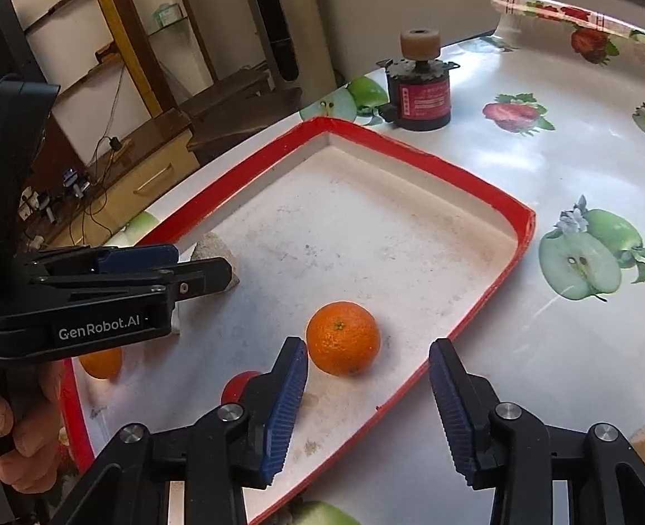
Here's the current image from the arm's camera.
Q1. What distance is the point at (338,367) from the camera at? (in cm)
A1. It's about 16 centimetres away.

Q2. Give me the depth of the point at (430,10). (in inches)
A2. Roughly 47 inches.

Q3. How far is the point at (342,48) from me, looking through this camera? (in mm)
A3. About 1811 millimetres.

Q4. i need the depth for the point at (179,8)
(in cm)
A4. Maybe 135 centimetres.

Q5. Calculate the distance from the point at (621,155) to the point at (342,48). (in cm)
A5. That's roughly 201 centimetres.

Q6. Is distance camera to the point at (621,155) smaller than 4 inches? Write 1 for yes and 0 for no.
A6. 0

